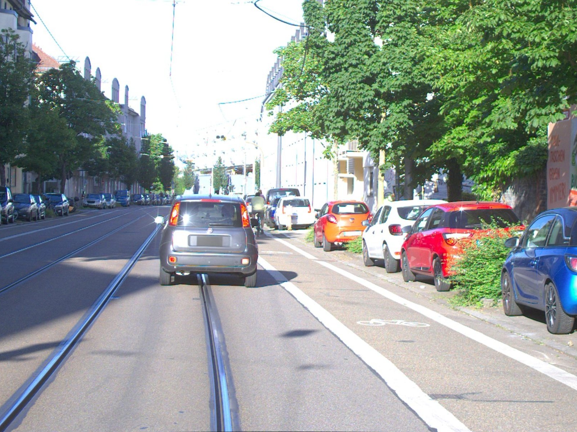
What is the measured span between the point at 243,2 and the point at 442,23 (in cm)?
1330

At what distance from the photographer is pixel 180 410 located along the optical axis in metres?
8.79

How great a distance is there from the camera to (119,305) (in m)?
16.6

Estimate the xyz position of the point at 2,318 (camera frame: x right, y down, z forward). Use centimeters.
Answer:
(-336, 120, 1447)

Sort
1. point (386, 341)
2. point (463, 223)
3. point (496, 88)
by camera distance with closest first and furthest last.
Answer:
point (386, 341), point (463, 223), point (496, 88)

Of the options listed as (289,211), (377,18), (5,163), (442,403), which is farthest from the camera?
(5,163)

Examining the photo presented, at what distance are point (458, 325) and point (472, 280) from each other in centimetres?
310

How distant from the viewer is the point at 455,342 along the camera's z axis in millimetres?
13459

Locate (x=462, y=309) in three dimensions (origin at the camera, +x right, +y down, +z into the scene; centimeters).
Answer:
(254, 136, 1805)

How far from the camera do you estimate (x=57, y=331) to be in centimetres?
1347

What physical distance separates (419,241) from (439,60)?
701 cm

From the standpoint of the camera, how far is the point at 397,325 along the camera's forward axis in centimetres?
1510

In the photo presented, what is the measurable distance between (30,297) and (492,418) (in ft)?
32.8

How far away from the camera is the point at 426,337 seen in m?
13.8

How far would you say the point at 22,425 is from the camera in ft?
26.7

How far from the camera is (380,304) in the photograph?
18126 mm

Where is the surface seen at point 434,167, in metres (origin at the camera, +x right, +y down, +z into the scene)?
(5.03, -1.65, 42.59)

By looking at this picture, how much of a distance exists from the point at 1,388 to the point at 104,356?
2.00m

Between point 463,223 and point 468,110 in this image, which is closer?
point 463,223

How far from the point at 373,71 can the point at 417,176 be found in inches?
437

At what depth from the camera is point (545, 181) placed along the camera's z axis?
28290mm

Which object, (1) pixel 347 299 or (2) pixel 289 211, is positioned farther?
(2) pixel 289 211

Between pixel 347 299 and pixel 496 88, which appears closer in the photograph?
pixel 347 299
